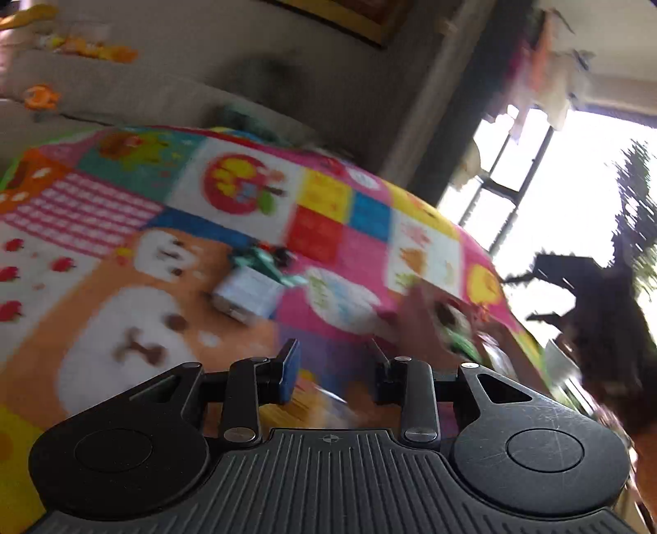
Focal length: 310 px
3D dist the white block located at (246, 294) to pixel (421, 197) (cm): 106.4
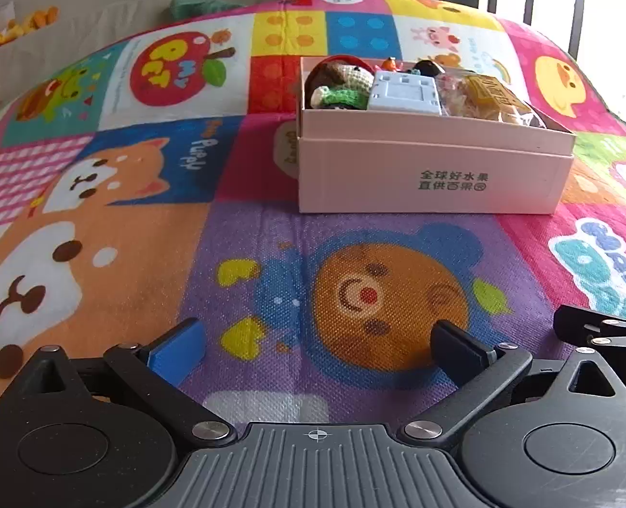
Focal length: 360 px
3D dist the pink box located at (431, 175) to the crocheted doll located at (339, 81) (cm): 11.6
